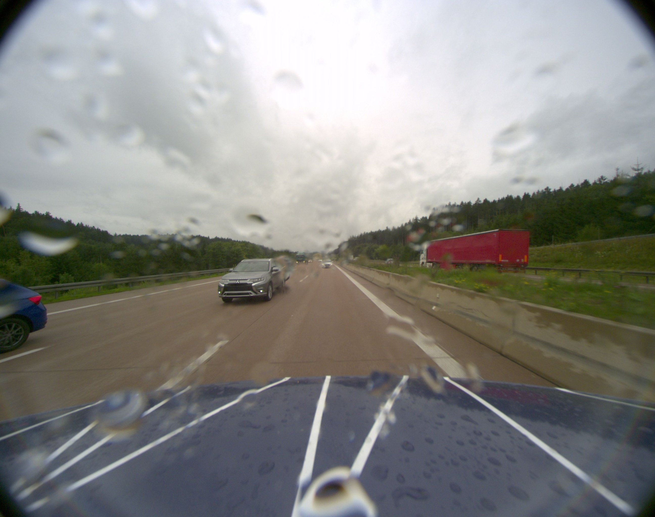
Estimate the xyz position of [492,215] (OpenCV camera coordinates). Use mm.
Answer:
(36880, -10180, 51920)

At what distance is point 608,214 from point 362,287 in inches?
1602

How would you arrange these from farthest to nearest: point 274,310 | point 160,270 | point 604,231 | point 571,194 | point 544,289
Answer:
point 160,270 → point 571,194 → point 604,231 → point 274,310 → point 544,289

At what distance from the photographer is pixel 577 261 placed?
2435 centimetres

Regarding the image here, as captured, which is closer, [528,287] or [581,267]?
[528,287]

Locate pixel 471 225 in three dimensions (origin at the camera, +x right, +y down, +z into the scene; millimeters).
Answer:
(43997, -10851, 70727)

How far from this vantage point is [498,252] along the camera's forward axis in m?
19.1

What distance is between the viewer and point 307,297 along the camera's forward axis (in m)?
10.1

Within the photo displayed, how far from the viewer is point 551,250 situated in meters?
17.2

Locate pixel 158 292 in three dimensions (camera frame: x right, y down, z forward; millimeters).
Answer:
(-10230, 1865, 13809)

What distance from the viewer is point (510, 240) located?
1787 centimetres

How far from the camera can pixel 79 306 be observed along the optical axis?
32.3ft

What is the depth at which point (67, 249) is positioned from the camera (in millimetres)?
50329

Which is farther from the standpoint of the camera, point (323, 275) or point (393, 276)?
point (323, 275)

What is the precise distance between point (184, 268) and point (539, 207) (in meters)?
92.4

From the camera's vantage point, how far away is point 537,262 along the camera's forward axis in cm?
1699

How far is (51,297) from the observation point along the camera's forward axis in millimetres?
5111

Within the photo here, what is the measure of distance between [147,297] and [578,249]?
4061 centimetres

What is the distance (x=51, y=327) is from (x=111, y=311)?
410 centimetres

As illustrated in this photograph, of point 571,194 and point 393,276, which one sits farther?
point 571,194

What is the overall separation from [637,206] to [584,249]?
11.6 m

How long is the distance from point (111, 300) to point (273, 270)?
8.33m

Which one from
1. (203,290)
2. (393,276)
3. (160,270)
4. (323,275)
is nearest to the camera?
(393,276)
